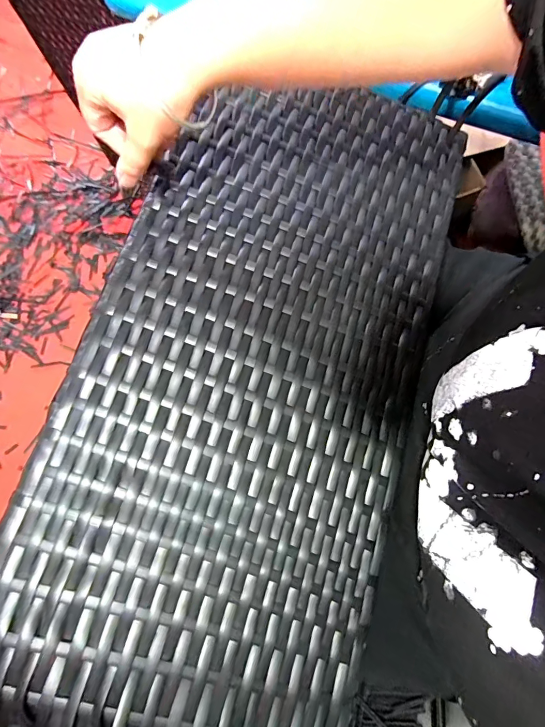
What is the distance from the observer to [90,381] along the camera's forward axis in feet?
1.057

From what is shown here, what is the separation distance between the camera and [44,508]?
29.8cm

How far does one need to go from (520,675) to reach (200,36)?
1.274 ft

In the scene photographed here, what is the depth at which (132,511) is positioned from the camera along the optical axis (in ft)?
1.002

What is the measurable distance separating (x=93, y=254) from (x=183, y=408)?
3.039 ft

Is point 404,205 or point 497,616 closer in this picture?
point 497,616

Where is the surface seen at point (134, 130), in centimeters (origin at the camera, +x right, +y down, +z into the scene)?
(-9.5, -16.4, 28.9)

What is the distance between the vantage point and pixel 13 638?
0.900 ft

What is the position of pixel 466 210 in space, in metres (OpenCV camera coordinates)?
(0.532, -0.412, 1.027)

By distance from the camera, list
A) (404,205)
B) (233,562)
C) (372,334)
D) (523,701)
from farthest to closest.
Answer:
(404,205), (372,334), (233,562), (523,701)

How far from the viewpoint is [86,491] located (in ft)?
0.997

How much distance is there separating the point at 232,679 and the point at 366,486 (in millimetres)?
176

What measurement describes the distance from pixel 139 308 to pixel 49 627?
0.795 feet

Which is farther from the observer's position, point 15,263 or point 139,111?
point 15,263

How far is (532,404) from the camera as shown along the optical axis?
0.195 meters

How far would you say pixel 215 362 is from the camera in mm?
339

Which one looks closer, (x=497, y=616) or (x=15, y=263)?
(x=497, y=616)

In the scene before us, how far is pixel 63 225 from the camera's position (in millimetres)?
1141

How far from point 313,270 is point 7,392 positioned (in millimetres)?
935

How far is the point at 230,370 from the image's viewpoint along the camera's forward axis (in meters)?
0.339

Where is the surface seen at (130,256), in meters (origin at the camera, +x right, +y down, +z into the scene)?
(-0.120, -0.092, 0.351)

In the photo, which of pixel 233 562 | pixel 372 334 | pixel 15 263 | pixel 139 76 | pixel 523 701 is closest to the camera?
pixel 523 701

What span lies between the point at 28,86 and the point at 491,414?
5.689ft
